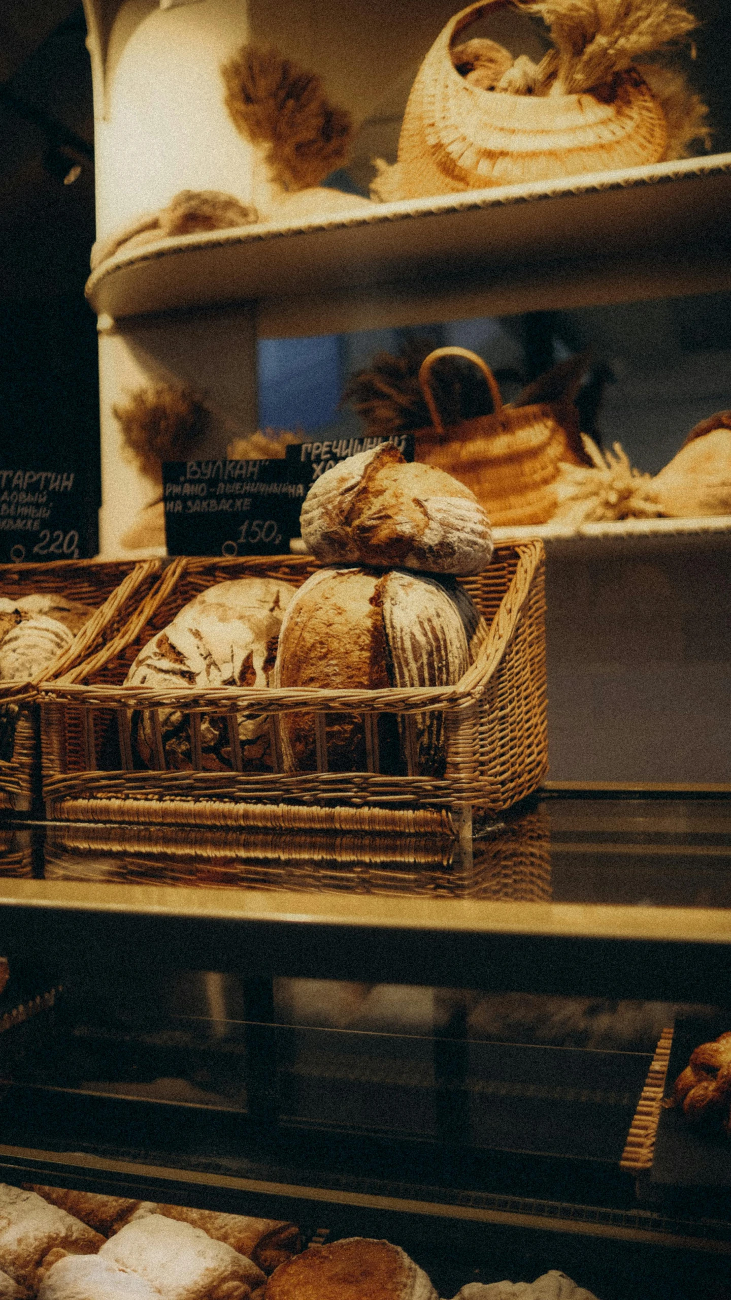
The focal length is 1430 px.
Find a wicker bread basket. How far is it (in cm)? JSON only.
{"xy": [310, 796], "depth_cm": 126.7}
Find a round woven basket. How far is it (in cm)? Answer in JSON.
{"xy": [503, 449], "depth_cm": 182.0}
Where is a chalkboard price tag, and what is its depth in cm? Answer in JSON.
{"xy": [230, 507], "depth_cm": 177.0}
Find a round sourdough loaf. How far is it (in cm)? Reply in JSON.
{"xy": [370, 659], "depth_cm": 134.8}
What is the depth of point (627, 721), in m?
2.09
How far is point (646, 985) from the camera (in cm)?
99.2
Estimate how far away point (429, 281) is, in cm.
214.6
